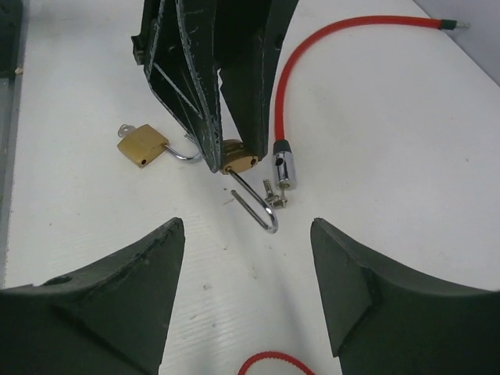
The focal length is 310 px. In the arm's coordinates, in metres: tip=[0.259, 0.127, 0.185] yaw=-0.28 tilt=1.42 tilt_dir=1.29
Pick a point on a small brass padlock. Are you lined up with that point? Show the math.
Small brass padlock: at (143, 144)
Going straight down, the gripper lands at: (239, 298)
Error right in the image ≈ -0.120 m
Error up in the image ≈ 0.171 m
Image right, in the arm's axes = (cos(yaw), sin(yaw)) = (cos(-0.28), sin(-0.28)) = (0.961, -0.276)
Image up, in the arm's axes = (-sin(yaw), cos(yaw)) = (0.276, 0.961)
Move = error right · image right + error up · image up = -0.120 · (0.961, -0.276) + 0.171 · (0.276, 0.961) = (-0.068, 0.197) m
Target = tip + move = (0.259, 0.127) + (-0.068, 0.197) = (0.191, 0.324) m
Distance to move = √((-0.068)² + 0.197²) = 0.208 m
Lined up (within 0.02 m)? 0.208 ≥ 0.02, so no
